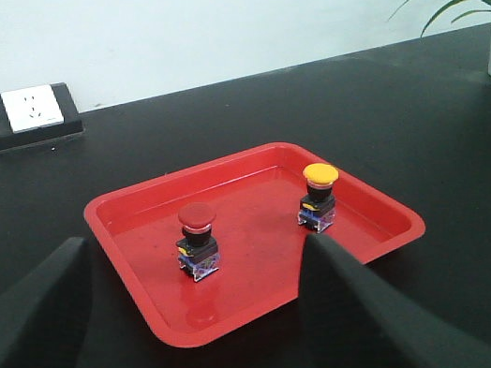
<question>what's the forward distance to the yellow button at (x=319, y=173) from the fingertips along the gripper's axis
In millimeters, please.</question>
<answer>~375 mm.</answer>
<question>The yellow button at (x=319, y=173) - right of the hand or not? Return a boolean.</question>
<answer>True</answer>
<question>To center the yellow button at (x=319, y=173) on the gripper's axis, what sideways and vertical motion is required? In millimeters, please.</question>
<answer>Right by 141 mm / down by 145 mm.</answer>
